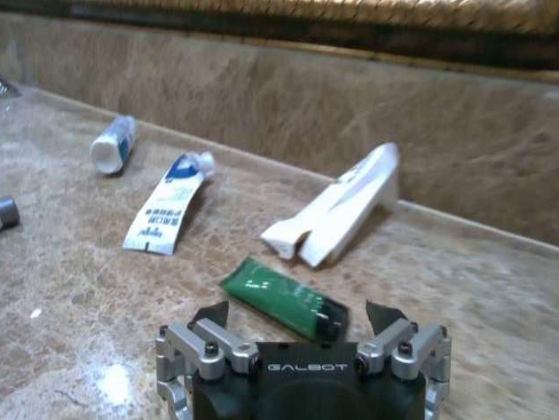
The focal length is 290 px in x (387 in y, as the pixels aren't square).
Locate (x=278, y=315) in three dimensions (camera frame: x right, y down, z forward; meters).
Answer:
(-0.001, 0.058, 0.209)

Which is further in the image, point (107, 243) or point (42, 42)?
point (42, 42)

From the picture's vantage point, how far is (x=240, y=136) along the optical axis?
463mm

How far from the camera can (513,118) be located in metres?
0.29

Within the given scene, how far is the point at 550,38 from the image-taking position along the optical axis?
26.0 cm

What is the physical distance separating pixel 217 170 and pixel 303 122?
0.13 metres

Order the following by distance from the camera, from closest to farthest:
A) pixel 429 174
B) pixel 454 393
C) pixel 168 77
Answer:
1. pixel 454 393
2. pixel 429 174
3. pixel 168 77

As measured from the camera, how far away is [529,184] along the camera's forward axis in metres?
0.30

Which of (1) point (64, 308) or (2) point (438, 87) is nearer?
(1) point (64, 308)

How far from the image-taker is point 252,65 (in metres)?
0.42

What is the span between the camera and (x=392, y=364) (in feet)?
0.39

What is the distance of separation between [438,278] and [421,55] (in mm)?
185

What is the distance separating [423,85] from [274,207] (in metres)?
0.20

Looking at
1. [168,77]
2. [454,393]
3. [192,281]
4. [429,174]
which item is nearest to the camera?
[454,393]

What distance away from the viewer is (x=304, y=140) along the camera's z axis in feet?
1.35

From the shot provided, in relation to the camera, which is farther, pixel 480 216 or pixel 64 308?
pixel 480 216

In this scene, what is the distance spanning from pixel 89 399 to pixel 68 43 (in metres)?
0.66

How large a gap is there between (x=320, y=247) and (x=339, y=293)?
1.39 inches

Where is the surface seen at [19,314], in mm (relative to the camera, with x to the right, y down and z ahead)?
(-188, 57, 208)

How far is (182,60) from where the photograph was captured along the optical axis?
481 millimetres

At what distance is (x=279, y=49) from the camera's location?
39.4 cm

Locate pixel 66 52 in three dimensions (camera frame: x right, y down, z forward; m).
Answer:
(-0.461, -0.254, 0.628)

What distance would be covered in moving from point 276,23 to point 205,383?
1.174 feet
